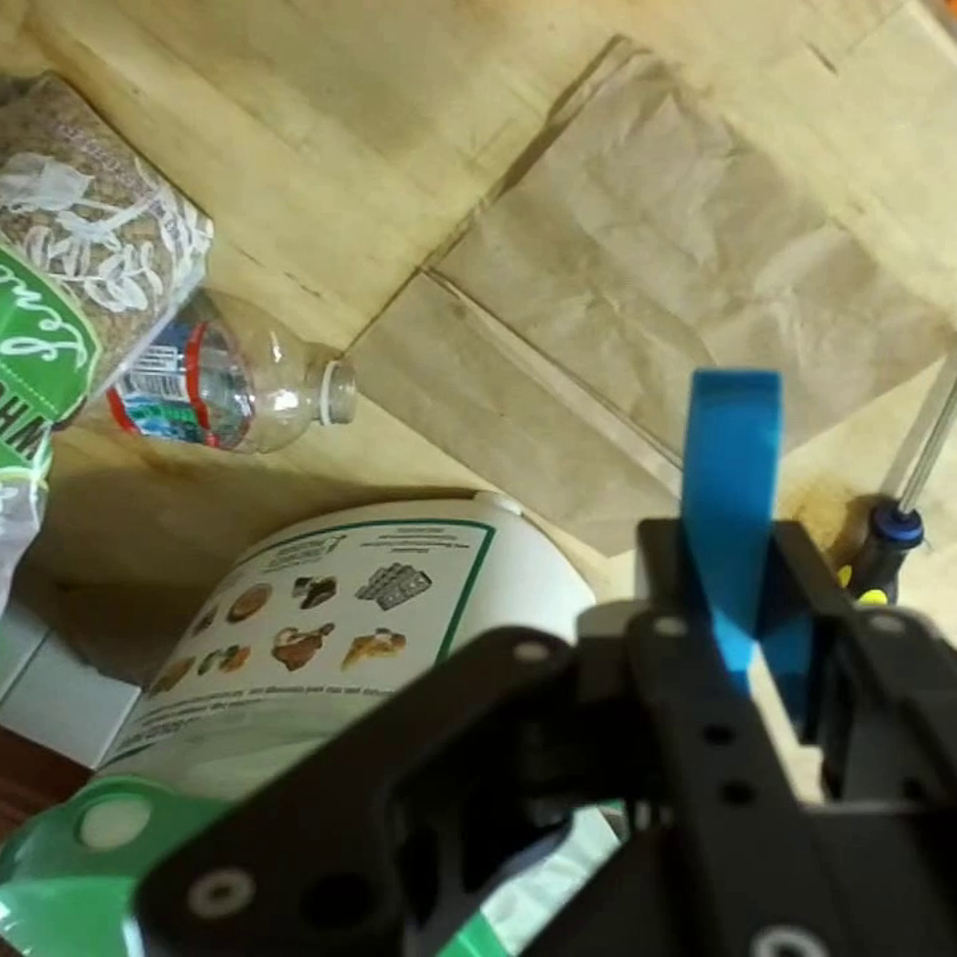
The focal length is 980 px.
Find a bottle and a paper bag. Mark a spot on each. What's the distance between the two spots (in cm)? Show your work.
Bottle: at (241, 387), depth ≈ 38.4 cm
Paper bag: at (706, 267), depth ≈ 35.0 cm
Offset across the image ≈ 18.2 cm
Depth offset = 38.4 − 35.0 = 3.4 cm
Total distance = √(offset across the image² + depth offset²) = √(18.2² + 3.4²) = 18.5 cm
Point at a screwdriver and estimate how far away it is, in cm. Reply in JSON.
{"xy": [925, 467], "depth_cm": 39.3}
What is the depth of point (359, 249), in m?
0.373
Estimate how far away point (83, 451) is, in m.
0.485
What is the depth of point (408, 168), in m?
0.344
